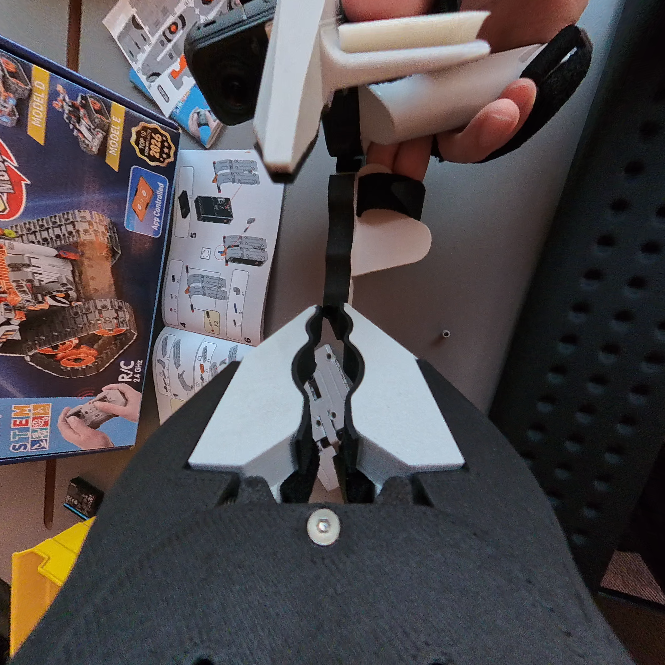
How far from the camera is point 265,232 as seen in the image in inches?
10.44

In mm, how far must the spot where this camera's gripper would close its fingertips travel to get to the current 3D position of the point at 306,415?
85

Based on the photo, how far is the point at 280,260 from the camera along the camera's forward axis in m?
0.266

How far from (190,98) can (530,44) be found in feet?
0.944

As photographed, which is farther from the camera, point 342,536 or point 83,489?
point 83,489

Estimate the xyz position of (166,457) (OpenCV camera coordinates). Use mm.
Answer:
(-39, 29, 66)

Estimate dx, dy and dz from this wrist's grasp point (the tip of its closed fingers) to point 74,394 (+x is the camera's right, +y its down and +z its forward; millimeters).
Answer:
(-236, 71, 103)

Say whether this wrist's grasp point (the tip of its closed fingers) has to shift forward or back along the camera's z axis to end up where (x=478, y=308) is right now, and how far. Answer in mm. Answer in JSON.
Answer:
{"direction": "forward", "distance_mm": 67}

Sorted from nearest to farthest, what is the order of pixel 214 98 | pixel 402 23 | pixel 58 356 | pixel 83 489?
pixel 402 23 < pixel 214 98 < pixel 58 356 < pixel 83 489

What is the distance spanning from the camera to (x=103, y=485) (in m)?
0.371

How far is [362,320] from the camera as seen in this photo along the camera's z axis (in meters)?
0.118

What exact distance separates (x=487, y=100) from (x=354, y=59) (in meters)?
0.084

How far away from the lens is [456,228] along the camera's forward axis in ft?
0.719

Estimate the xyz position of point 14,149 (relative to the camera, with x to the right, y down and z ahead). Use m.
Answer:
(-0.222, -0.127, 0.194)

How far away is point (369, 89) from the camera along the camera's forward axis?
125 millimetres

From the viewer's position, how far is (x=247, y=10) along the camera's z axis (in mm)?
147

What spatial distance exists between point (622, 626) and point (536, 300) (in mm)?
373

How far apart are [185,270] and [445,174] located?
10.19 inches

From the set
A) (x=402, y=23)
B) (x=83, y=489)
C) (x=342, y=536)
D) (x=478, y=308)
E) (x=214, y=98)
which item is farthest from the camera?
(x=83, y=489)

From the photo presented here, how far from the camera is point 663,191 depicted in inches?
6.53

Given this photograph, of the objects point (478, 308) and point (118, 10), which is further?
point (118, 10)

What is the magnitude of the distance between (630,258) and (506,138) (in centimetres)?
12.9

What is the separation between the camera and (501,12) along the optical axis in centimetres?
11.7

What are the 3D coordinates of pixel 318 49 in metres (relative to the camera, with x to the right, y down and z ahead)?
(-0.003, -0.067, 0.067)

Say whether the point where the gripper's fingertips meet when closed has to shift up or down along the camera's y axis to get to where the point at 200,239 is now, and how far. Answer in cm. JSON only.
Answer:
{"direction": "up", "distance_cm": 8.2}

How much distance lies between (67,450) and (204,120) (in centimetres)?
34.3

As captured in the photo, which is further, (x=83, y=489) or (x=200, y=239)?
(x=83, y=489)
